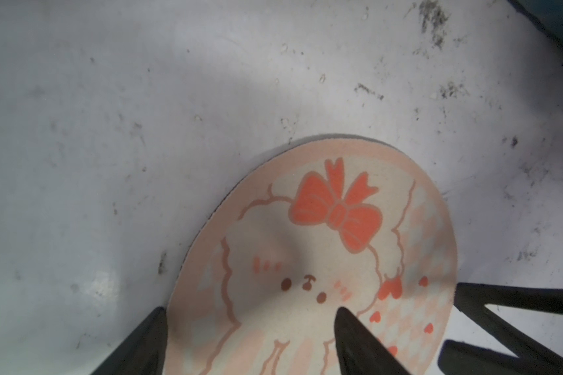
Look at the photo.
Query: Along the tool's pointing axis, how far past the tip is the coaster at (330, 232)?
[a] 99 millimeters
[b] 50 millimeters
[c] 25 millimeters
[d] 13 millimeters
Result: c
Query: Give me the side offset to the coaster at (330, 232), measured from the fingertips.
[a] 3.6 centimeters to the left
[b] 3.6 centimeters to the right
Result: b
